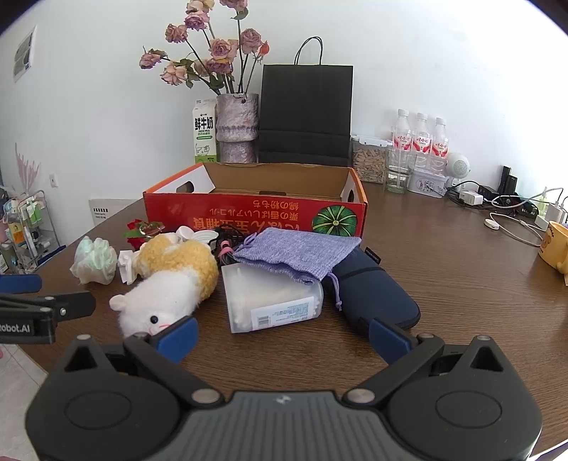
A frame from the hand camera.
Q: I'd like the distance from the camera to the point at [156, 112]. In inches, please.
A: Around 31.9 in.
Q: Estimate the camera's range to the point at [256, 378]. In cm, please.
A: It's roughly 18.9 cm from the lens.
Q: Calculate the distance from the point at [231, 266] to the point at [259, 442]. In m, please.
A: That's roughly 0.210 m.
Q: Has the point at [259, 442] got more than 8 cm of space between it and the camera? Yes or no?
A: No.
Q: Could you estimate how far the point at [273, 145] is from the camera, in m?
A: Around 0.696 m.
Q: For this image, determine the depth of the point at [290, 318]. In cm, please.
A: I'd estimate 22.8 cm.
